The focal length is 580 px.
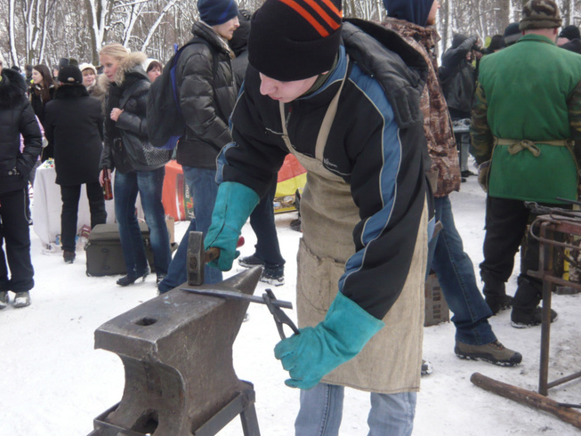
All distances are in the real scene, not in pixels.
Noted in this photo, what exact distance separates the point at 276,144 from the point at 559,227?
1458mm

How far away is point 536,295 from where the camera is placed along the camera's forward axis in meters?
3.86

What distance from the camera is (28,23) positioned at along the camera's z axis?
1573 centimetres

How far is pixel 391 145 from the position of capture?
1586 mm

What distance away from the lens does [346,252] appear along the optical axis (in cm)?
195

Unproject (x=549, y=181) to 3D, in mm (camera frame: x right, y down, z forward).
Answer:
(1550, -225, 3559)

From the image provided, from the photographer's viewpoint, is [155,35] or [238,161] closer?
[238,161]

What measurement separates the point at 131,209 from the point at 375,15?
56.8ft

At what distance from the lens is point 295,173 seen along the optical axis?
6.74 metres

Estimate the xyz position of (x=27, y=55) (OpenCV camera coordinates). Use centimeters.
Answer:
(-720, -444, 1536)

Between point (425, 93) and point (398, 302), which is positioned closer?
point (398, 302)

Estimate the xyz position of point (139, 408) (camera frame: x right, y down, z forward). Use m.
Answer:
(-0.45, 0.56, 1.72)

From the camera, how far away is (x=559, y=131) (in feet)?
11.6

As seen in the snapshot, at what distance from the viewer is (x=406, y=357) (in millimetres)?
1906

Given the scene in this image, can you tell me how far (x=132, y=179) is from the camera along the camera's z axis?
187 inches

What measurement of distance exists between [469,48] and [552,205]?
2825 millimetres

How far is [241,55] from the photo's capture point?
4.03 metres

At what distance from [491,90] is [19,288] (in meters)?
3.74

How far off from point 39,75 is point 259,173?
683 cm

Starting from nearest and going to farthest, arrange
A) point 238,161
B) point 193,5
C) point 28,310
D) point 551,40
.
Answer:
point 238,161 < point 551,40 < point 28,310 < point 193,5

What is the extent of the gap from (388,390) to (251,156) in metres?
0.89

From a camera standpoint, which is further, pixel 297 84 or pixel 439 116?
pixel 439 116

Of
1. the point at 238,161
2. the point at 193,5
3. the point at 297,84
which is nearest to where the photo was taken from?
the point at 297,84
